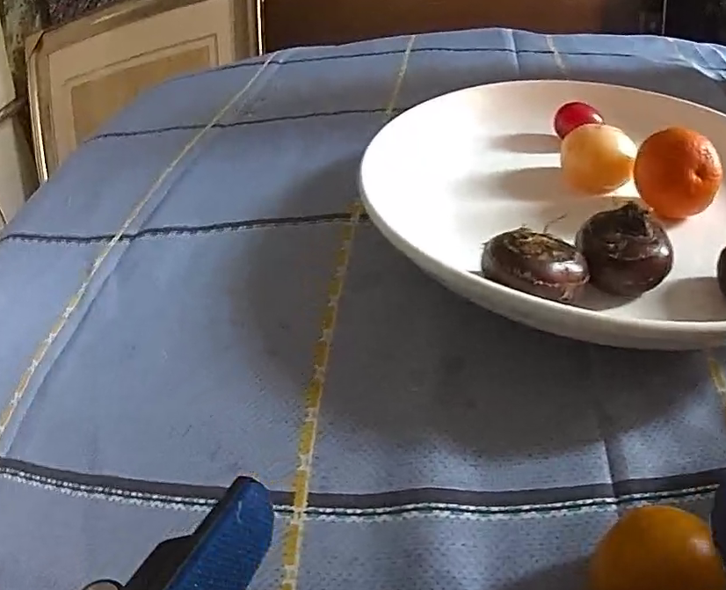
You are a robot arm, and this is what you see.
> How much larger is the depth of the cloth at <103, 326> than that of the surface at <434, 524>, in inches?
4.0
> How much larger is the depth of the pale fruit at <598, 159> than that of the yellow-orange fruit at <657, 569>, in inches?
6.3
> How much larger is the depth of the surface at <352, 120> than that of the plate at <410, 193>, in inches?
5.4
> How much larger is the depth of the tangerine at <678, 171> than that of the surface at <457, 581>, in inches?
3.2
